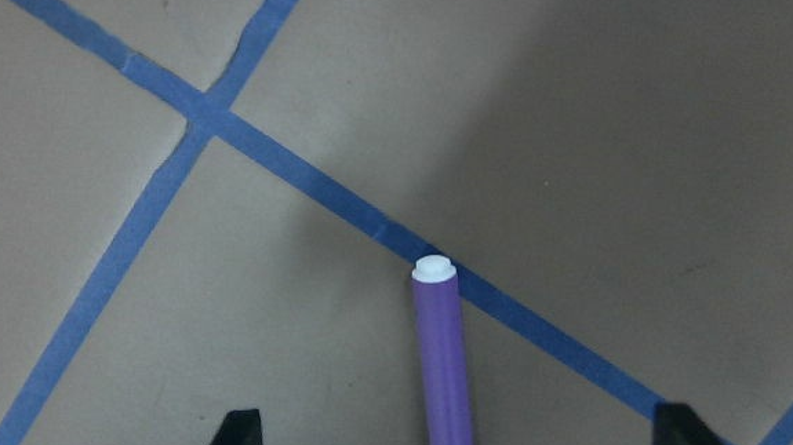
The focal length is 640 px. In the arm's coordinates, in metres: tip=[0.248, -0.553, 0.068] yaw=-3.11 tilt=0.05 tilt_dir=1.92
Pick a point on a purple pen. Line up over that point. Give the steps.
Purple pen: at (435, 278)
Going straight down, the gripper lands at: (438, 330)
Gap right in the picture ≈ -0.001 m
Gap up in the picture ≈ 0.019 m
Picture right, in the arm's axes = (cos(yaw), sin(yaw)) = (cos(-3.11), sin(-3.11)) = (-1.000, -0.032)
Picture up, in the arm's axes = (-sin(yaw), cos(yaw)) = (0.032, -1.000)
Move = gap right × picture right + gap up × picture up = -0.001 × (-1.000, -0.032) + 0.019 × (0.032, -1.000) = (0.002, -0.019) m
New position = tip + move = (0.248, -0.553) + (0.002, -0.019) = (0.250, -0.572) m
Length of the move = √(0.002² + (-0.019)²) = 0.019 m
Lined up before moving (within 0.02 m)? 0.019 < 0.02, so yes
